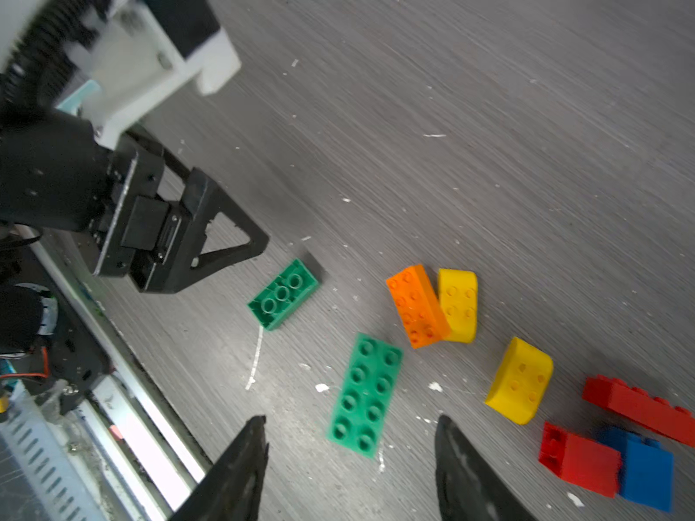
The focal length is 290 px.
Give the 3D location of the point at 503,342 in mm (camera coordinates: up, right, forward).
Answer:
(-71, 145, 266)

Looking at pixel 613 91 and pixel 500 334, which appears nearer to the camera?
pixel 500 334

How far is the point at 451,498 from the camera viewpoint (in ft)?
0.269

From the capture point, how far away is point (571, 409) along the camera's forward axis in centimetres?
24.8

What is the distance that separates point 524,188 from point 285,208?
0.248 m

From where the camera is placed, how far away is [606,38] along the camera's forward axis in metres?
0.318

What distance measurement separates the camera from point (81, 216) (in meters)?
0.160

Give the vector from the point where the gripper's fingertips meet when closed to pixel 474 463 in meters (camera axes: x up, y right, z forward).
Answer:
(0.003, 0.029, -0.022)

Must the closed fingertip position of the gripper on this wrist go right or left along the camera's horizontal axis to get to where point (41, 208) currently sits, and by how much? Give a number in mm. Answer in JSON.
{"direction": "left", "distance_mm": 152}

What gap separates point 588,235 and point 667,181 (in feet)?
0.312

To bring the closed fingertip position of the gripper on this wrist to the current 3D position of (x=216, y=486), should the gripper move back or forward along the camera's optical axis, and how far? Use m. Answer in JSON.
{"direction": "back", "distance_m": 0.022}

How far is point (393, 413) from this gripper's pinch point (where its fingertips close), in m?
0.192

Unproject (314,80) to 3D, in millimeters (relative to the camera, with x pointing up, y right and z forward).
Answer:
(197, -38, 346)

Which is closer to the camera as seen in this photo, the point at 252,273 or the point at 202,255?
the point at 202,255

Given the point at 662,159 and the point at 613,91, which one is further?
the point at 613,91

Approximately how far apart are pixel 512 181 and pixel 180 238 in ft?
0.986

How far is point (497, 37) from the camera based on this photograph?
0.332m

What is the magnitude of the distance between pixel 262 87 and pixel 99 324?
0.997 ft

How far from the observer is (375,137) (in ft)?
1.059

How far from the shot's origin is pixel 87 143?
0.513 ft

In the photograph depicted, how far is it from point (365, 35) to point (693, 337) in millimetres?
437

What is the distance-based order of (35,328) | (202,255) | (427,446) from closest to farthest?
1. (202,255)
2. (427,446)
3. (35,328)

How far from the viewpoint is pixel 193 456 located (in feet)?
0.909

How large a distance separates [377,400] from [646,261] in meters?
0.287

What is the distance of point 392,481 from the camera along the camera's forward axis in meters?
0.254

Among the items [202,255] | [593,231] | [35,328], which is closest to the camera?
[202,255]

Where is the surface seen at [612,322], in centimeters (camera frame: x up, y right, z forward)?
(-5.3, 24.2, 25.9)
